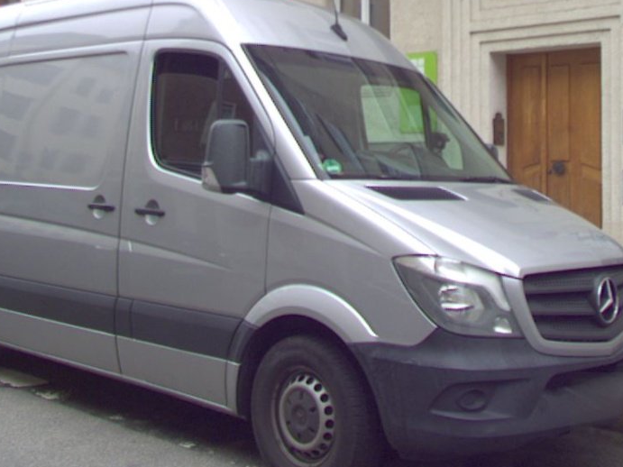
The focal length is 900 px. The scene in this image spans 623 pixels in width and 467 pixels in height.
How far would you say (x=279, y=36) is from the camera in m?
4.62

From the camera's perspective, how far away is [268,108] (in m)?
4.24

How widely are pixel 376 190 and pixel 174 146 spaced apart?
4.50ft

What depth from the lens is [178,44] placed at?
15.9 ft

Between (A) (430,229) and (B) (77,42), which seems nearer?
(A) (430,229)

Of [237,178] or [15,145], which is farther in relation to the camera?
[15,145]

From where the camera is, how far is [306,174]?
161 inches

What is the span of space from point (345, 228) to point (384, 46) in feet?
5.64

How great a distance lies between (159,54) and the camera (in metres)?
4.88

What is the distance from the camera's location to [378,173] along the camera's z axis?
13.3 feet

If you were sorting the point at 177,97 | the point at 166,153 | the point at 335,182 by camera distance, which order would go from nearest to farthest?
the point at 335,182 → the point at 166,153 → the point at 177,97

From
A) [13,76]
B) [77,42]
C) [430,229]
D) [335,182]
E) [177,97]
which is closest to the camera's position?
[430,229]

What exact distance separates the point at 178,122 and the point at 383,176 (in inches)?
60.8

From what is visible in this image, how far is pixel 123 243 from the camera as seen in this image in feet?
15.7

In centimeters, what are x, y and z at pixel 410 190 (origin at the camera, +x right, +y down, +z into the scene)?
(44, -18, 399)

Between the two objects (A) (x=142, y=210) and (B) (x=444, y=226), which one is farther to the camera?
(A) (x=142, y=210)

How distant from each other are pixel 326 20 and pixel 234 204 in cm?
136

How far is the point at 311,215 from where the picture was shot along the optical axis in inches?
158

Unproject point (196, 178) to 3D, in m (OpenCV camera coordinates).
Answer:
(-0.58, -0.27, 4.57)

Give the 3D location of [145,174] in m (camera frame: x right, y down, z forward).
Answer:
(-0.89, -0.31, 4.81)

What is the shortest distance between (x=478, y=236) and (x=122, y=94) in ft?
7.59

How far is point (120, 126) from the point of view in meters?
4.97

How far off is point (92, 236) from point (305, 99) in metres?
1.58
